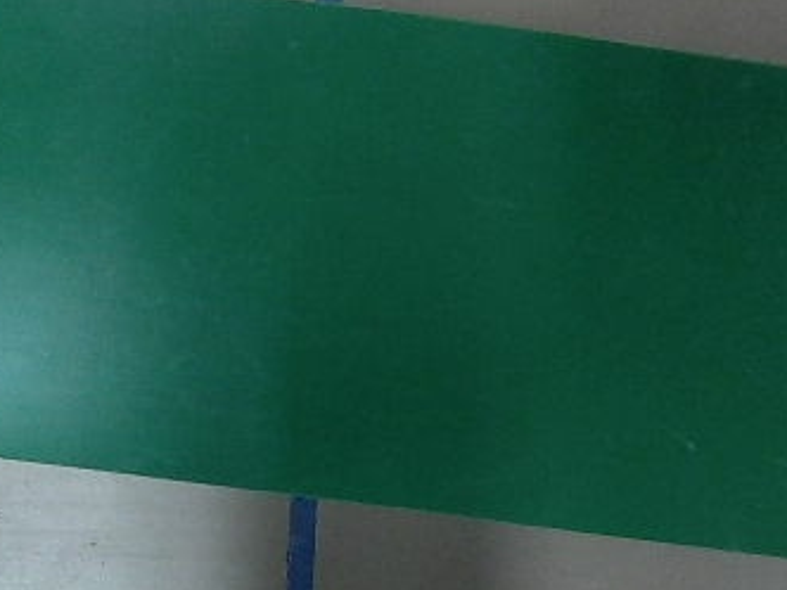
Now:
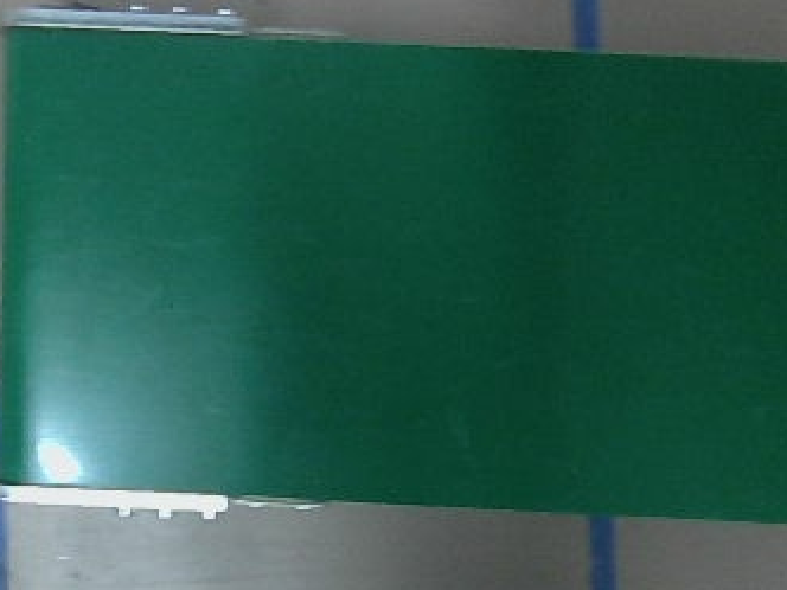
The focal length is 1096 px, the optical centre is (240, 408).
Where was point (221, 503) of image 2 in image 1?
out of view
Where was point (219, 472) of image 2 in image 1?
out of view
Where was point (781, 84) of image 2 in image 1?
[474, 50]
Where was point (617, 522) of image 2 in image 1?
[318, 503]
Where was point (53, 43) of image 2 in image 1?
out of view
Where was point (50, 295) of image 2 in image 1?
out of view
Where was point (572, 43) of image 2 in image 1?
out of view
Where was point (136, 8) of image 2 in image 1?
out of view
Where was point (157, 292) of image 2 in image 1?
out of view
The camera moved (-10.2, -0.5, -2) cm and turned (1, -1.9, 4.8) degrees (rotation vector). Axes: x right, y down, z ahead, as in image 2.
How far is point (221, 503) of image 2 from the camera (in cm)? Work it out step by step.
Match in image 1: out of view, so can't triangulate
Depth by eye ≈ 36.6 cm
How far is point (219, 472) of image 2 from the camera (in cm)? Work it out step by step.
Match in image 1: out of view, so can't triangulate
Depth by eye ≈ 36.3 cm
